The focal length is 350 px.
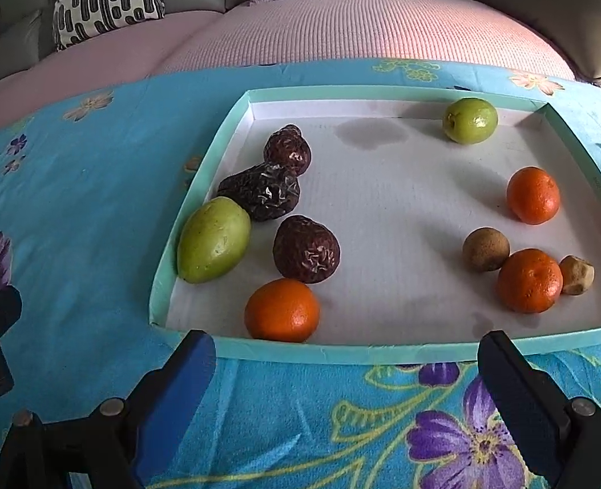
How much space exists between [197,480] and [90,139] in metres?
0.373

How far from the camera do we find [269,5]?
0.612 meters

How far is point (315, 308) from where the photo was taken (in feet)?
0.530

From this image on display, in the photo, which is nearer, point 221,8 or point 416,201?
point 416,201

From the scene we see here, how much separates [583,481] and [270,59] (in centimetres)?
52.3

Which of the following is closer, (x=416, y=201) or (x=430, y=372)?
(x=430, y=372)

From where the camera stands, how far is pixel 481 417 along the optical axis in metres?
0.135

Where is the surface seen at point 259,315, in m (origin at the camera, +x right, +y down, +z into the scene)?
(-0.019, 0.032, 0.158)

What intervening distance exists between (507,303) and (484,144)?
0.529 ft

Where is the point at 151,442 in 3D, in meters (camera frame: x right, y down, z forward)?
(-0.036, 0.046, 0.067)

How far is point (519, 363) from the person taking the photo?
0.078 meters

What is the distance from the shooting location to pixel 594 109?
0.292 meters

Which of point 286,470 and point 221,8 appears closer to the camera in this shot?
point 286,470

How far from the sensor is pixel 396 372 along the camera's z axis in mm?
161

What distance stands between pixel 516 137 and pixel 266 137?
0.228 metres

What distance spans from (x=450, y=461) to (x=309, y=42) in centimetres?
51.9

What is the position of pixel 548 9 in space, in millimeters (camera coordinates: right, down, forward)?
(475, -473, 446)

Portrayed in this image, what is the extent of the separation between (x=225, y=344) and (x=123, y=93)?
16.75 inches

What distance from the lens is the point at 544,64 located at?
0.404 metres

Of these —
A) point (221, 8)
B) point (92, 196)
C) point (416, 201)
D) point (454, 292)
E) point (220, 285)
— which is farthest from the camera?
point (221, 8)

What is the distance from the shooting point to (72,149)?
0.342 m

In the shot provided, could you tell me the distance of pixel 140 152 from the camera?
314 mm

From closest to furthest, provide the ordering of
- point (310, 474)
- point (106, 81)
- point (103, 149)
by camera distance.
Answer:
point (310, 474)
point (103, 149)
point (106, 81)
